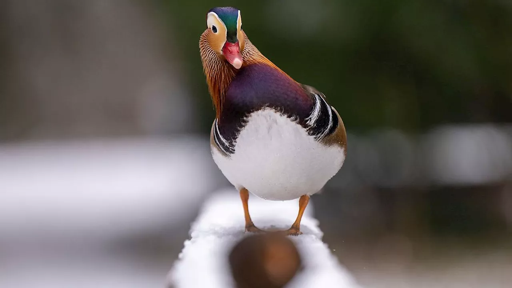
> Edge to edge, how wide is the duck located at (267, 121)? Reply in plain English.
I'd put it at 156 mm.
